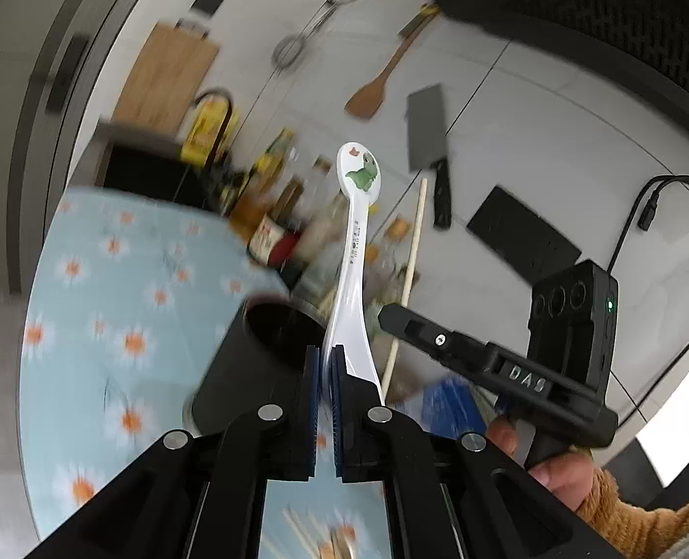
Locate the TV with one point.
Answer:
I can't spot any TV.
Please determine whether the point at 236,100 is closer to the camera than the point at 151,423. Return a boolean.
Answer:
False
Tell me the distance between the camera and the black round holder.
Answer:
Somewhere near 29.3 cm.
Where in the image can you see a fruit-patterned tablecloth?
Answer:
I'd need a view that shows the fruit-patterned tablecloth, and this one doesn't.
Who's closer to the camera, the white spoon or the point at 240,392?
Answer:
It looks like the white spoon is nearer.
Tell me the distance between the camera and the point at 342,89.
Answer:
It's roughly 66.7 cm from the lens.
